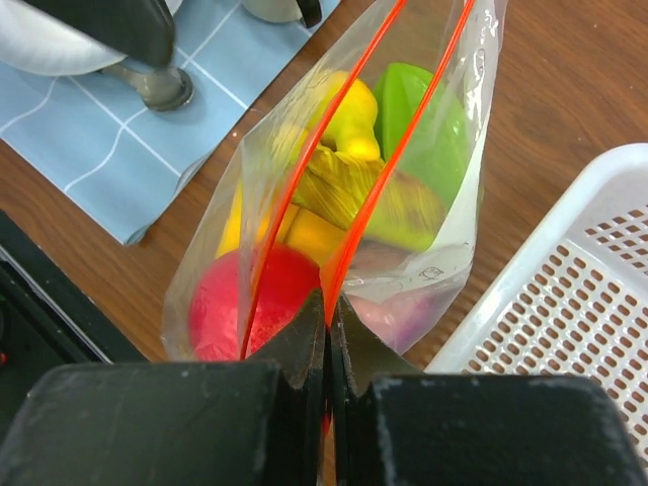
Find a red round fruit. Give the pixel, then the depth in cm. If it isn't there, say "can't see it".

(228,304), 18 cm

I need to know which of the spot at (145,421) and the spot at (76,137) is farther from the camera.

The spot at (76,137).

